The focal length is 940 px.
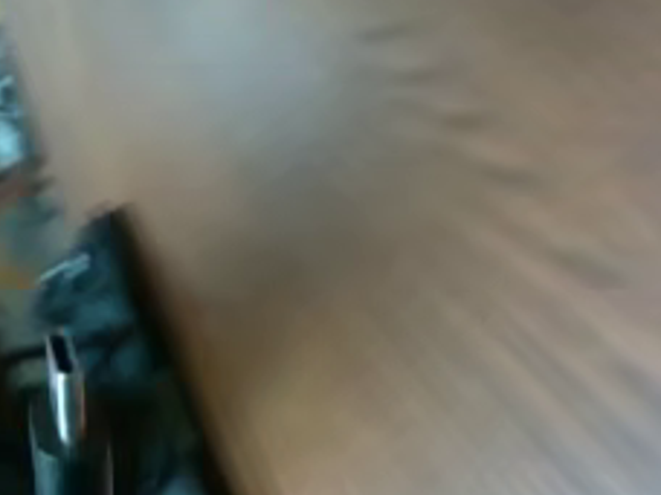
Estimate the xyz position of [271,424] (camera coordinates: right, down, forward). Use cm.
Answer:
(-2.9, 8.2, 44.1)

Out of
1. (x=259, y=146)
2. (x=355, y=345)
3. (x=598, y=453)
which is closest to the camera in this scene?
(x=598, y=453)

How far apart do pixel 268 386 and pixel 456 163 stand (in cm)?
13.8

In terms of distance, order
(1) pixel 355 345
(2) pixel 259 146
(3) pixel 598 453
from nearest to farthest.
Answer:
(3) pixel 598 453 < (1) pixel 355 345 < (2) pixel 259 146

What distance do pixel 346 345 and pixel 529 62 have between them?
0.443 ft

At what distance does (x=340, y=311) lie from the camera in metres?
0.419

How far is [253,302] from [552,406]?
16.6 centimetres

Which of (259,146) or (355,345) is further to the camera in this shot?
(259,146)

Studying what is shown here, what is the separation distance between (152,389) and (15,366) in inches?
3.93

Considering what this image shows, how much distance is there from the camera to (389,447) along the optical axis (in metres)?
0.389

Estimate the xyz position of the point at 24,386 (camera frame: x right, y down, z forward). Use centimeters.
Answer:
(-12.9, 6.0, 38.4)

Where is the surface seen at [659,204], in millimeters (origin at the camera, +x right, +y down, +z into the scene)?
(99, -13, 325)

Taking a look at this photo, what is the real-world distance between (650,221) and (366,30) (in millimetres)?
159

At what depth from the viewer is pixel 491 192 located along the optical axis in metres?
0.371

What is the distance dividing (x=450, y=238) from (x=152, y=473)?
0.634 feet

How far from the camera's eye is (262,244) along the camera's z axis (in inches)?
18.22

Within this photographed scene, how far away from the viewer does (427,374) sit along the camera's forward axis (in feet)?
1.249

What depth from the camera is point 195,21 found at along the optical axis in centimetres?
53.2

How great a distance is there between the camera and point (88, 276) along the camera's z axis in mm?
535

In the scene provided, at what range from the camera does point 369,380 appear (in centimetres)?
40.1

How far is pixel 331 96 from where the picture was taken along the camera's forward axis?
0.440 meters

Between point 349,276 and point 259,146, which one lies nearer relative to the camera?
point 349,276

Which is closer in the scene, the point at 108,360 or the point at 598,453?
the point at 598,453
